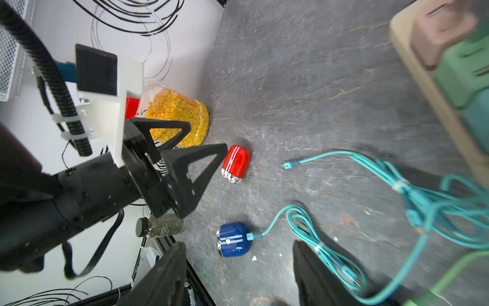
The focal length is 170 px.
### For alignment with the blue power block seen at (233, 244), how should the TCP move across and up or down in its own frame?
left by 12mm; down by 193mm

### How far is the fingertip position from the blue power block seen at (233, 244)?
243mm

